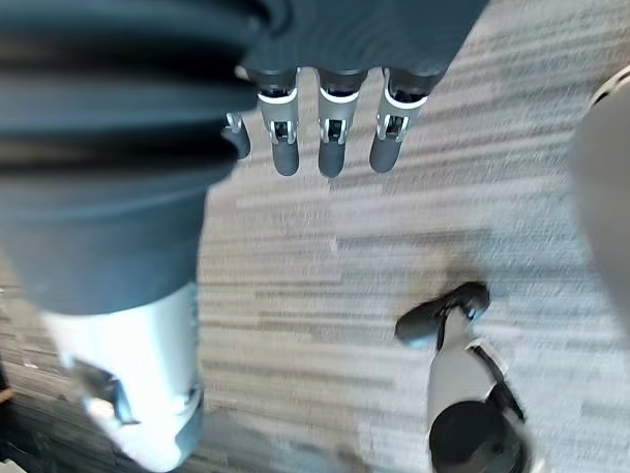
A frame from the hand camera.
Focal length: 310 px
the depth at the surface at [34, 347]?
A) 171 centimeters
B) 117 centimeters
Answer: B)
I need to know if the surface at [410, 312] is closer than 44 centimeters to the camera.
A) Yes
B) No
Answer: B)
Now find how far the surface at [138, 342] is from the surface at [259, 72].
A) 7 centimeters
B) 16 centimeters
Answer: A)
